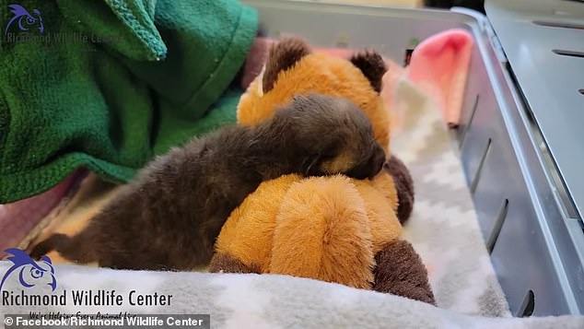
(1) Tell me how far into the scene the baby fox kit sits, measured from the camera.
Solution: The z-distance from the camera to the baby fox kit is 19.9 in.
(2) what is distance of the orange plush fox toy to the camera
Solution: The camera is separated from the orange plush fox toy by 18.1 in.
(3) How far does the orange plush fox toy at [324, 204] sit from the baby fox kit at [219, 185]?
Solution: Measured point to point, the baby fox kit at [219, 185] and the orange plush fox toy at [324, 204] are 2.9 in apart.
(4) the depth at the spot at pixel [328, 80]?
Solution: The spot at pixel [328, 80] is at a depth of 21.2 in.
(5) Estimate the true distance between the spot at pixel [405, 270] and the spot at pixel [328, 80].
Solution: The spot at pixel [328, 80] lies at a distance from the spot at pixel [405, 270] of about 5.2 in.
